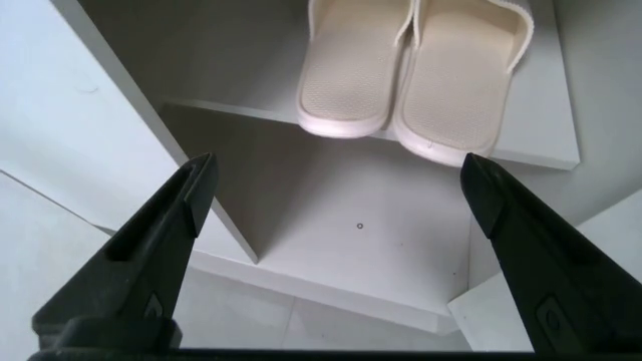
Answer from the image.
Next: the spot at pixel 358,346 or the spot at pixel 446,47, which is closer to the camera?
The spot at pixel 446,47.
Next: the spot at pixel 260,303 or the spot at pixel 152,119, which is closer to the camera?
The spot at pixel 152,119.
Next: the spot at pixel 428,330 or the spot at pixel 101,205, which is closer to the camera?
The spot at pixel 101,205.
